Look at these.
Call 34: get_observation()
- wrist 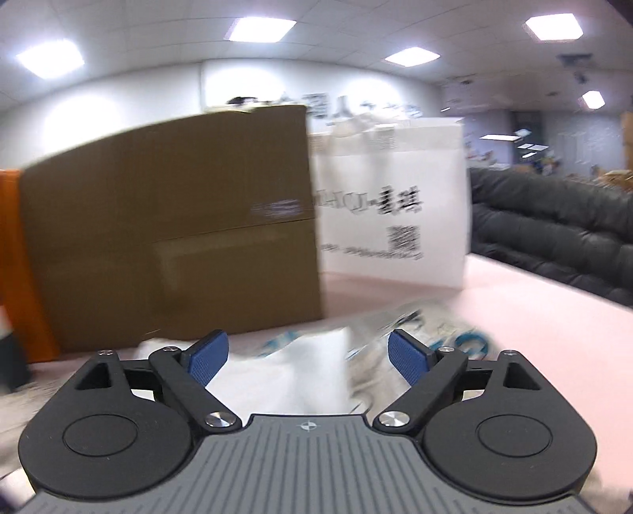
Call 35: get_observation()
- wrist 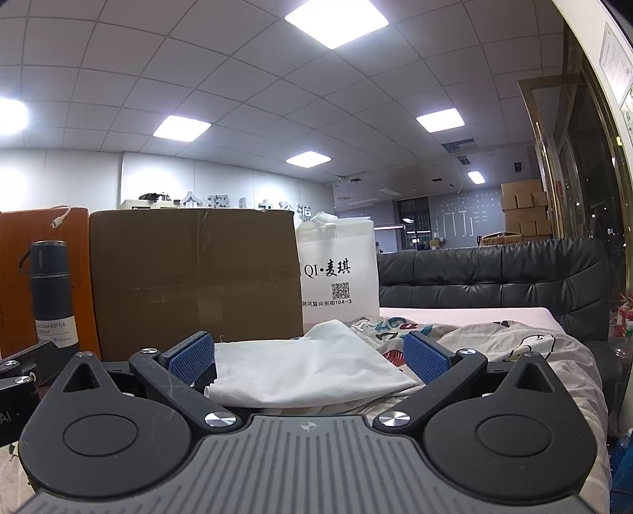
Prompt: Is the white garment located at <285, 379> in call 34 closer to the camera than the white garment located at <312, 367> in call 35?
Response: Yes.

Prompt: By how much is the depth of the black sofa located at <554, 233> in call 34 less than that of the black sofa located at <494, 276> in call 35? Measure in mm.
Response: 393 millimeters.

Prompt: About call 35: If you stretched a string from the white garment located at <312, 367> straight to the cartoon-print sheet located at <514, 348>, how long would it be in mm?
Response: 255 millimeters.

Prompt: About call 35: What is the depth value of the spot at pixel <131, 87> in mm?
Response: 2037 millimeters.

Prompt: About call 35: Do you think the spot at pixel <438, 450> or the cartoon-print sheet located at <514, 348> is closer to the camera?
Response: The spot at pixel <438, 450>.

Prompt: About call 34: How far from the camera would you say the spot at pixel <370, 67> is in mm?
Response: 3927 millimeters.

